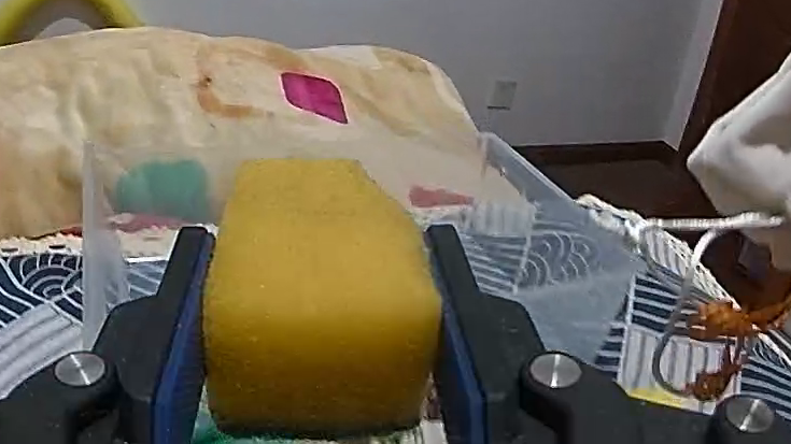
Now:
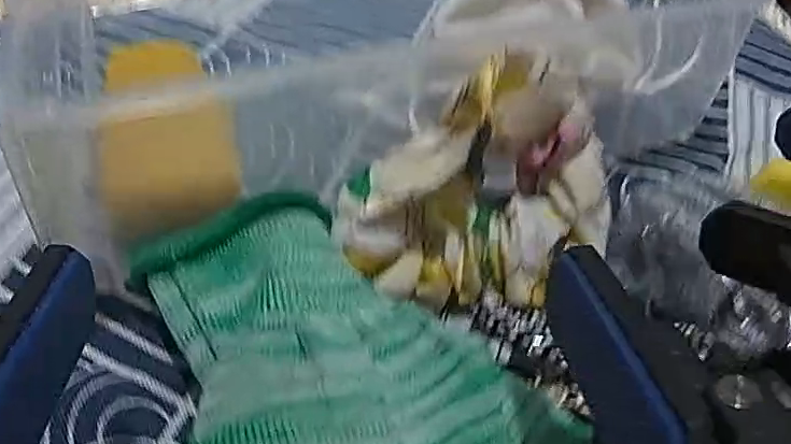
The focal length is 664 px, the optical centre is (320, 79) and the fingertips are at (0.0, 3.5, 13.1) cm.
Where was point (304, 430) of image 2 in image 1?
out of view
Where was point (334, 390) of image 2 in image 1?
out of view
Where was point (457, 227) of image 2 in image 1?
[379, 438]
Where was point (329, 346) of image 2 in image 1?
out of view
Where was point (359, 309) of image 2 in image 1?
out of view
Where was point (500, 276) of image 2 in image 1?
out of view
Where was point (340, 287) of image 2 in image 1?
out of view
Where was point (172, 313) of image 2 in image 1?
out of view
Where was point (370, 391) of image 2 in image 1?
out of view
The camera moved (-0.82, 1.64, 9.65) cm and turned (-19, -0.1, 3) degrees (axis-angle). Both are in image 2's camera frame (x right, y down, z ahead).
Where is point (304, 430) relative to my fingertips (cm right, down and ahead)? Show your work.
Same point in image 1: out of view, so can't triangulate
Estimated depth ~ 11.1 cm
Right of the camera ~ -0.3 cm
Down from the camera ~ 6.5 cm
From the fingertips = (right, down, depth) - fingertips = (-0.3, 6.5, 11.1) - (0.0, 3.5, 13.1) = (-0.3, 3.0, -2.0) cm
Between the fingers? no
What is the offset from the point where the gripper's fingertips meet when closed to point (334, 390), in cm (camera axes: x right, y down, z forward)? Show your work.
Same point in image 1: out of view, so can't triangulate
Estimated depth ~ 11.9 cm
Right of the camera ~ 0.3 cm
Down from the camera ~ 6.1 cm
From the fingertips = (right, down, depth) - fingertips = (0.3, 6.1, 11.9) - (0.0, 3.5, 13.1) = (0.3, 2.6, -1.2) cm
Between the fingers? no
